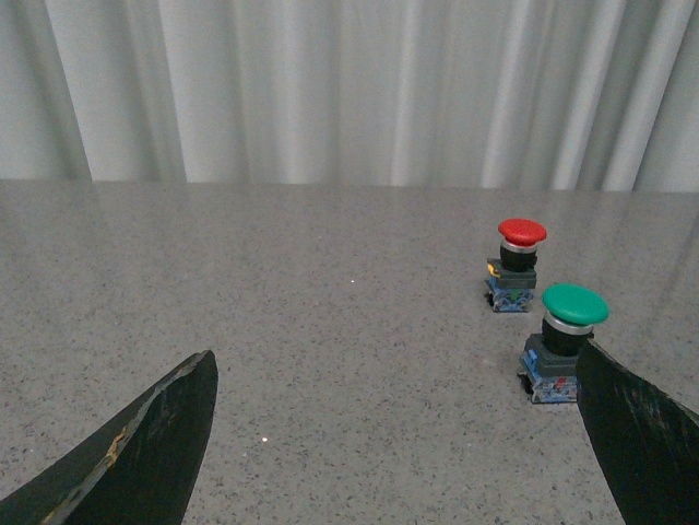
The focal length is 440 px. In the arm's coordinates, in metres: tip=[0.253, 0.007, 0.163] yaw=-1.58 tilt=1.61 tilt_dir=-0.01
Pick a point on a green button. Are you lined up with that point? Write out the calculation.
Green button: pixel (576, 305)
Going straight down, the gripper lands: below the picture
Offset right in the picture ≈ 0.133 m
Offset up in the picture ≈ 0.146 m
Picture right, in the arm's axes = (cos(yaw), sin(yaw)) = (cos(-1.58), sin(-1.58)) = (-0.009, -1.000)
Picture up, in the arm's axes = (-sin(yaw), cos(yaw)) = (1.000, -0.009)
Move = offset right · picture right + offset up · picture up = 0.133 · (-0.009, -1.000) + 0.146 · (1.000, -0.009) = (0.145, -0.134) m
Target = tip + move = (0.253, 0.007) + (0.145, -0.134) = (0.398, -0.127) m
Length of the move = √(0.145² + (-0.134)²) = 0.197 m
Lined up (within 0.02 m)? 0.197 ≥ 0.02, so no
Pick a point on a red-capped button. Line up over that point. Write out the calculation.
Red-capped button: pixel (520, 232)
Going straight down, the gripper lands: below the picture
Offset right in the picture ≈ 0.133 m
Offset up in the picture ≈ 0.248 m
Picture right, in the arm's axes = (cos(yaw), sin(yaw)) = (cos(-1.58), sin(-1.58)) = (-0.009, -1.000)
Picture up, in the arm's axes = (-sin(yaw), cos(yaw)) = (1.000, -0.009)
Move = offset right · picture right + offset up · picture up = 0.133 · (-0.009, -1.000) + 0.248 · (1.000, -0.009) = (0.247, -0.135) m
Target = tip + move = (0.253, 0.007) + (0.247, -0.135) = (0.500, -0.128) m
Length of the move = √(0.247² + (-0.135)²) = 0.281 m
Lined up before moving (within 0.02 m)? 0.281 ≥ 0.02, so no
